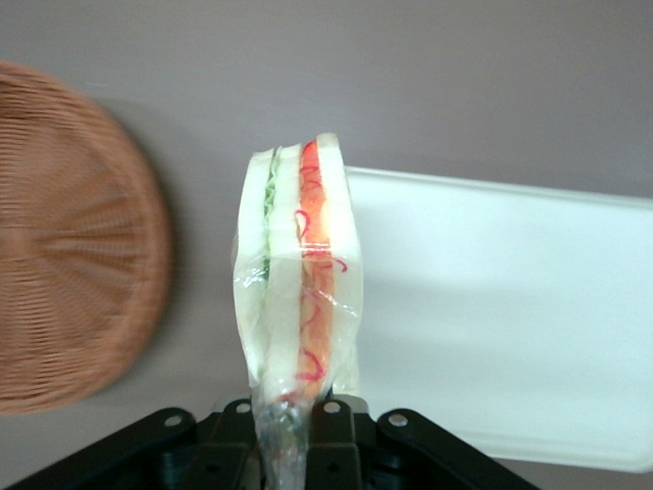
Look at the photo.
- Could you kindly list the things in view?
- Wrapped sandwich, wicker basket, white tray, black gripper, grey surface.
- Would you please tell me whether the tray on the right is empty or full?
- It looks empty.
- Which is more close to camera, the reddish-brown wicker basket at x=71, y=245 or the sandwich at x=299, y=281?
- The sandwich.
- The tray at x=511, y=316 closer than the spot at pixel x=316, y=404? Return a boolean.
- False
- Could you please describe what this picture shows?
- A black gripper holds a sandwich in clear plastic wrap above a grey surface, with a round woven basket on the left and a white tray on the right.
